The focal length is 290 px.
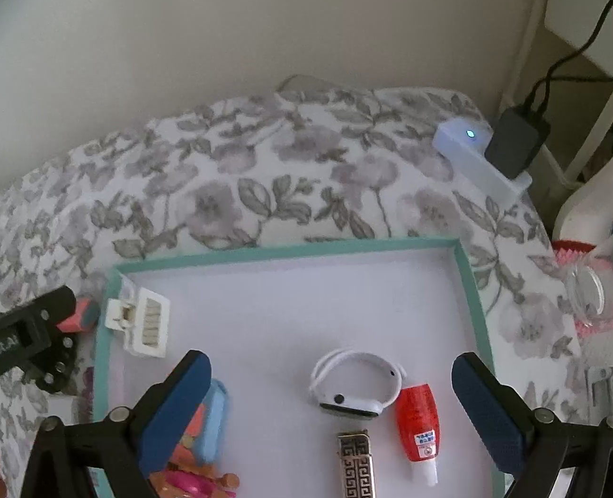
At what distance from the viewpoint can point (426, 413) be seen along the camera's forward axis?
0.499 ft

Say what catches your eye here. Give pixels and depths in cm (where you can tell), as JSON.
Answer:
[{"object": "red tube", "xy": [415, 424], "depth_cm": 14.9}, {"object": "teal-rimmed white tray", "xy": [296, 251], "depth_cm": 21.7}, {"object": "white hub", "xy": [479, 161], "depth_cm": 25.1}, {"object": "white smartwatch", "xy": [354, 384], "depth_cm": 18.5}, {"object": "white clip", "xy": [142, 320], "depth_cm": 18.9}, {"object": "glass jar", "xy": [607, 287]}]

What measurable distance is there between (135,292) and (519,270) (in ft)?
1.170

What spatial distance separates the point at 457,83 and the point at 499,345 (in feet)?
1.367

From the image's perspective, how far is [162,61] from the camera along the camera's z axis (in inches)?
13.47

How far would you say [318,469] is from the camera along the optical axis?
15.6cm

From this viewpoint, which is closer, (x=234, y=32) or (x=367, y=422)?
(x=367, y=422)

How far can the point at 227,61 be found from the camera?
360mm

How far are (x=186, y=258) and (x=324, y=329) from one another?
12.1 cm

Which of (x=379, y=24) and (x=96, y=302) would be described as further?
(x=379, y=24)

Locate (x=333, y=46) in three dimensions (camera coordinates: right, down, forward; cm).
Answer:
(3.2, -29.5, 34.8)

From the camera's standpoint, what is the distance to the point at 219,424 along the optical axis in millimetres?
165

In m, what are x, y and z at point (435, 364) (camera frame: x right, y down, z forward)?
(0.093, 0.084, 0.185)

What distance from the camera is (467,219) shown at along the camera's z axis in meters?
0.247

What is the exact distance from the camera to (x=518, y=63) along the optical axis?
1.011 feet

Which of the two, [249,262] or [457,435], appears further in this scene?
[249,262]

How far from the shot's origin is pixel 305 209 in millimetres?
266

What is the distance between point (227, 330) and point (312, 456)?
0.370 ft
